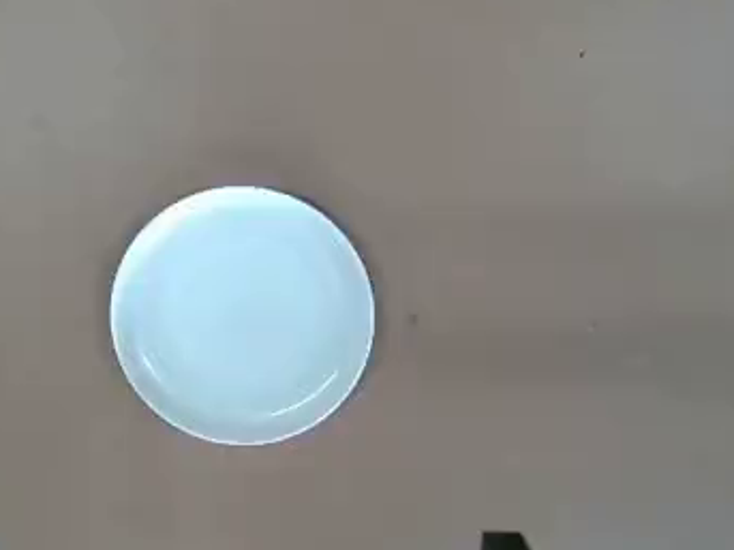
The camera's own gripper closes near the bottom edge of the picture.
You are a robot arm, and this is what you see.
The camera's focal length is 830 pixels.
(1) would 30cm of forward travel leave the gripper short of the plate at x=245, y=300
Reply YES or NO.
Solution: YES
